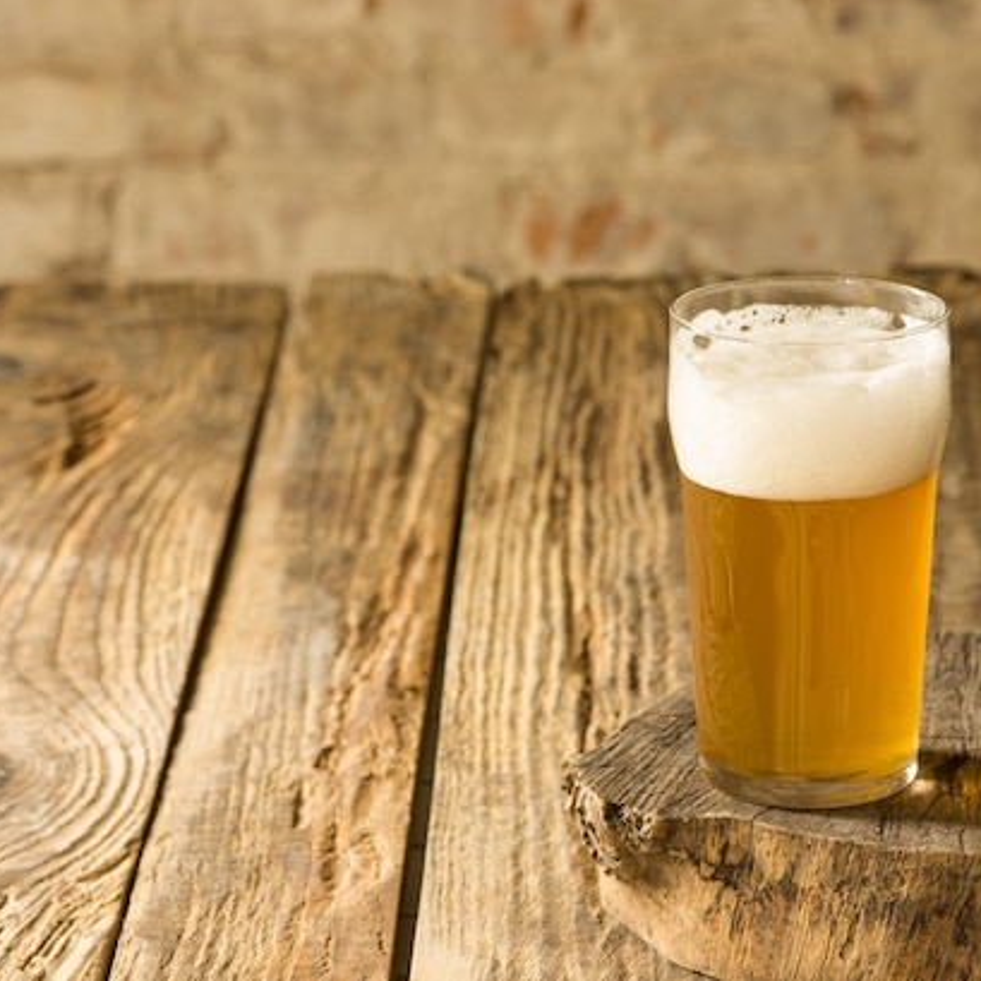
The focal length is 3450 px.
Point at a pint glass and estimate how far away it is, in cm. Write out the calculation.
Pixel: (809, 528)
Edges: (809, 279), (809, 807)
Apparent span = 807 - 279 = 528 px
Physical span ~ 15.8 cm
Distance = focal length * physical span / apparent span = 3450 * 15.8 / 528 = 103.2 cm
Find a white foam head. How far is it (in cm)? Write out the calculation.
Pixel: (809, 399)
Edges: (670, 401), (948, 396)
Apparent span = sqrt((948 - 670)**2 + (401 - 396)**2) = 278 px
Physical span ~ 8.2 cm
Distance = focal length * physical span / apparent span = 3450 * 8.2 / 278 = 101.8 cm
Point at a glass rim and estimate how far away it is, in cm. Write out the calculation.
Pixel: (807, 298)
Edges: (670, 303), (948, 303)
Apparent span = 948 - 670 = 278 px
Physical span ~ 8.6 cm
Distance = focal length * physical span / apparent span = 3450 * 8.6 / 278 = 106.7 cm
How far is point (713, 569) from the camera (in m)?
1.038
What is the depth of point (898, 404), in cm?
102.1
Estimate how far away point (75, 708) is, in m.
1.223
